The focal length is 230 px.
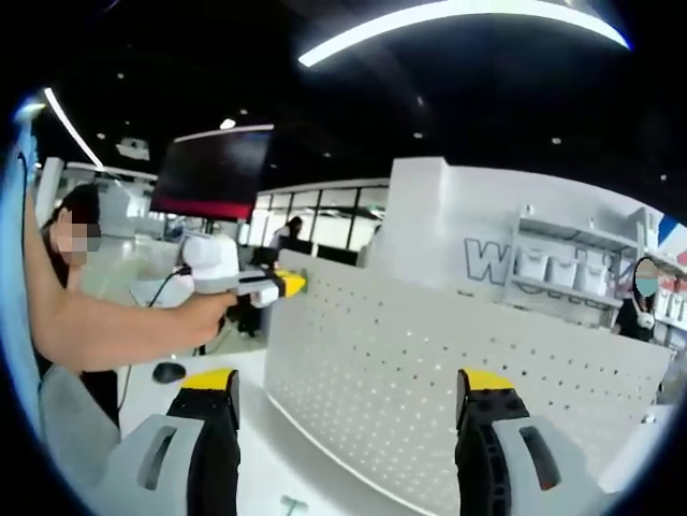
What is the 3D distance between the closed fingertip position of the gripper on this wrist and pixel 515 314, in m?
0.176

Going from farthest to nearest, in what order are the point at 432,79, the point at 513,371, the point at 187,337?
1. the point at 432,79
2. the point at 187,337
3. the point at 513,371

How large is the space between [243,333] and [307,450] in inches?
94.37

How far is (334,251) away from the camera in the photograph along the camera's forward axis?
4.165 metres

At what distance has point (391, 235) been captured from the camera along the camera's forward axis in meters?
2.833

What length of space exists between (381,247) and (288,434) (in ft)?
8.590

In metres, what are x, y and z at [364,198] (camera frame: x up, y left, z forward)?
(1.260, -0.316, 4.074)

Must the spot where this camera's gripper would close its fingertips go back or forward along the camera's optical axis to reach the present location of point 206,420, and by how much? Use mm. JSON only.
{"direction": "back", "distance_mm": 71}

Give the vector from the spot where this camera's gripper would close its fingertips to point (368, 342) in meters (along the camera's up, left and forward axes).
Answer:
(-0.052, -0.019, 0.181)

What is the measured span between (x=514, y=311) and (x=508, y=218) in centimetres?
259.9

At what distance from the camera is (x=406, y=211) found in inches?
107.63

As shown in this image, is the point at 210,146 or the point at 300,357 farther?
the point at 210,146

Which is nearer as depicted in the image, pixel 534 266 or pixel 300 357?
pixel 300 357

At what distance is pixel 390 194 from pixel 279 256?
2.698 meters

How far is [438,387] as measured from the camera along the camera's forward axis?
23.4 centimetres

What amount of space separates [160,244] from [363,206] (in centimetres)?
359.8

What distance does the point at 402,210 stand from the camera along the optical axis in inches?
109.22

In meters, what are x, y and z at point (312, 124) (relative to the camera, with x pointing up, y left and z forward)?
(1.868, 0.452, 2.546)

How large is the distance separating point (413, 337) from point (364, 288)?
99 millimetres

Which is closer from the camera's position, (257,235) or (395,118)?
(395,118)

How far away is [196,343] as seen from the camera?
0.844ft

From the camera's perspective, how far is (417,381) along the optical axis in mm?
254

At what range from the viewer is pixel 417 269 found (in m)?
2.605

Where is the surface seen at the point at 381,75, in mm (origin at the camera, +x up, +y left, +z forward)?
(1723, -309, 1503)

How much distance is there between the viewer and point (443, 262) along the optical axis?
259.6cm

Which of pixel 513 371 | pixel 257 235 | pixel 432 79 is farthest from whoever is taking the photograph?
pixel 257 235

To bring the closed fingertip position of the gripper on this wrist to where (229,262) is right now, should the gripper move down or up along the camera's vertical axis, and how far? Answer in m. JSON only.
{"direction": "up", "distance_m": 0.060}
